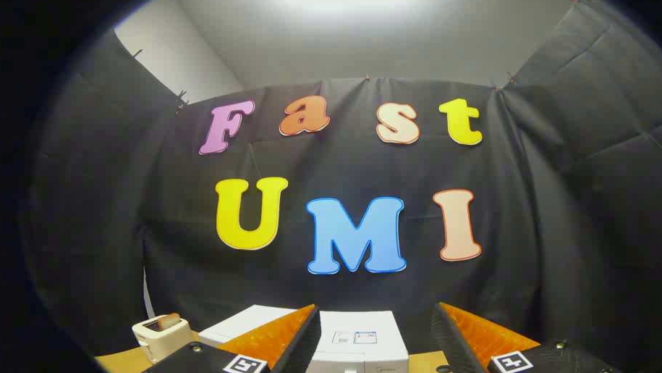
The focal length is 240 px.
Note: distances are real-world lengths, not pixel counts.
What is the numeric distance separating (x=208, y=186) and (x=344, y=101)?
73.5cm

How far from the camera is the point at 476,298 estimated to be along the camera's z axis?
61.9 centimetres

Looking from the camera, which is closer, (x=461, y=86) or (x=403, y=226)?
(x=403, y=226)

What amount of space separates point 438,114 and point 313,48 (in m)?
1.85

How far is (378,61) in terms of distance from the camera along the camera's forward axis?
2.09 meters

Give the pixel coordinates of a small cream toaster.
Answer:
(160, 335)

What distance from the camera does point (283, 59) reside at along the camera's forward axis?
223.8 centimetres

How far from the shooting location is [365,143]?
2.995ft

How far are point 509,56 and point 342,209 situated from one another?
244.7cm

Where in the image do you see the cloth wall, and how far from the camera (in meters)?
(545, 233), 0.509 meters

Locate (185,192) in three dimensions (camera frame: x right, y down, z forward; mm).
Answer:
(-693, 6, 968)

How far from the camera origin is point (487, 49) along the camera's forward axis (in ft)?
5.12

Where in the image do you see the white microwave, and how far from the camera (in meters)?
[362, 372], 0.256 meters

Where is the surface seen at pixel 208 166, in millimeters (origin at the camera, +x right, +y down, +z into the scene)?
(-579, -123, 1009)

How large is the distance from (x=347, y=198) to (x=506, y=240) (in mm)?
604

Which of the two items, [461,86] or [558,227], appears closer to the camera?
[558,227]

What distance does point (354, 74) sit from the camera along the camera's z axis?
2.30 metres

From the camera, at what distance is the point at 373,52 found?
2002mm

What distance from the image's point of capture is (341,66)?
7.340 ft

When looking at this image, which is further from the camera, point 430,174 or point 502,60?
point 502,60
